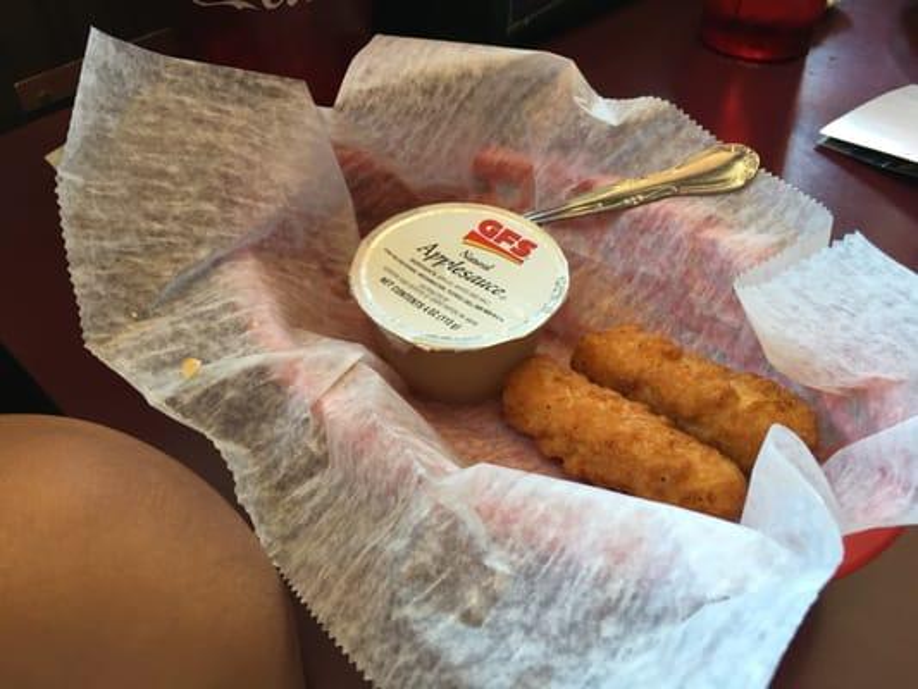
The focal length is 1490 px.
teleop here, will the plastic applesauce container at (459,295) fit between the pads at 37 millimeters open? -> no
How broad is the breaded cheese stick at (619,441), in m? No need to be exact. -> ~0.03 meters
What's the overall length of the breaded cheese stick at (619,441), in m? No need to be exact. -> ~0.09 meters
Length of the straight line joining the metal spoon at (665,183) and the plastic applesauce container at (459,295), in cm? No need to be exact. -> ~9 centimeters
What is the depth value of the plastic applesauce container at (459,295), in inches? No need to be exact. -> ~21 inches
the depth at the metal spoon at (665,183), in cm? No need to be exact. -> ~56 centimeters
